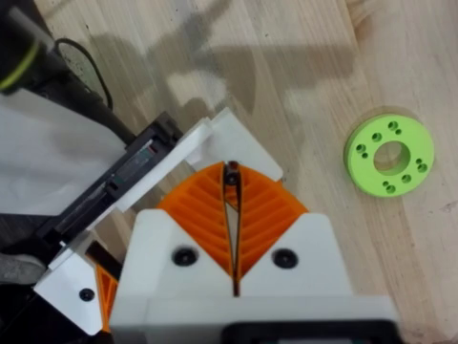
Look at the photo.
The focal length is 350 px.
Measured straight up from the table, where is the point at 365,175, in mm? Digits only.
21

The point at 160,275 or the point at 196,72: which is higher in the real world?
point at 160,275

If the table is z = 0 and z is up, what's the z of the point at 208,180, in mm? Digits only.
253

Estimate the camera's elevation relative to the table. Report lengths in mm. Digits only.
376

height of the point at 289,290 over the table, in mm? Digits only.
304

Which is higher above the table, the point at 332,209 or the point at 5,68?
point at 5,68

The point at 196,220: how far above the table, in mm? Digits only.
275

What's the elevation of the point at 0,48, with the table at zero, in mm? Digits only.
282

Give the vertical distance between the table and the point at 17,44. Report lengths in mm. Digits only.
278

